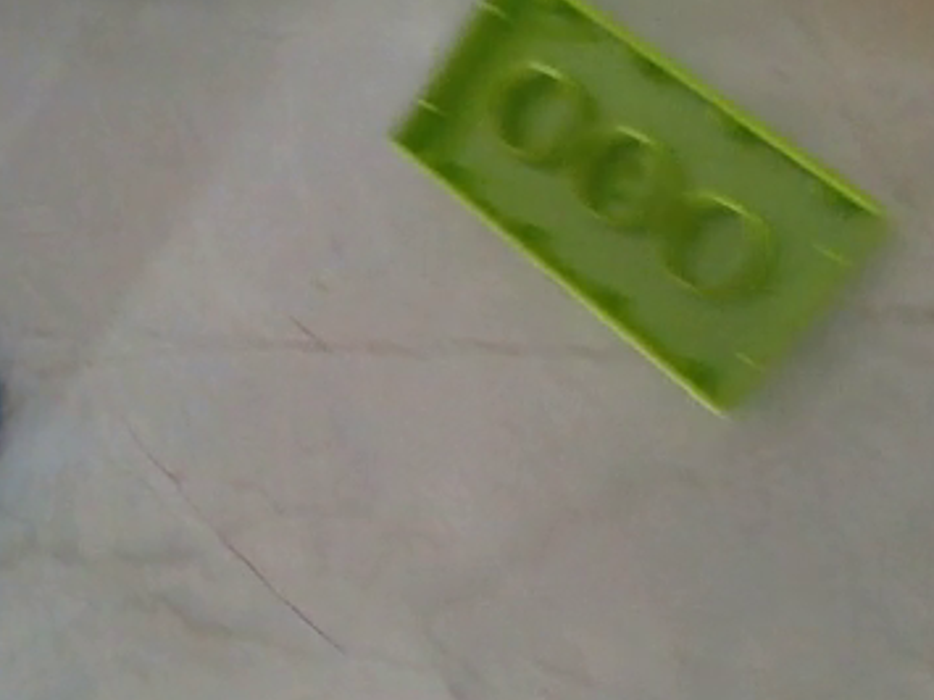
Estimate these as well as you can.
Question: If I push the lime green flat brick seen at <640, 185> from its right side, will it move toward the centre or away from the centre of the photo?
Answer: Toward the centre.

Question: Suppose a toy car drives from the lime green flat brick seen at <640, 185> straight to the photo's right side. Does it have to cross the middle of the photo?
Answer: No.

